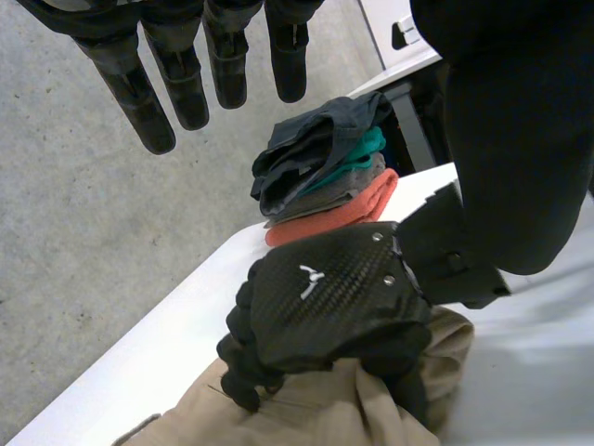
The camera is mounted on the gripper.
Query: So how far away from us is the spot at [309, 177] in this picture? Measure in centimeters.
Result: It's 53.9 cm away.
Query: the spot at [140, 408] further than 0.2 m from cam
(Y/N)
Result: Y
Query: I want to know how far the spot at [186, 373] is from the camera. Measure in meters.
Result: That's 0.440 m.
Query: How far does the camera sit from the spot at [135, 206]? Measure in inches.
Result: About 29.7 in from the camera.
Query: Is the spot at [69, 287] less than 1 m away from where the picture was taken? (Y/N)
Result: Y
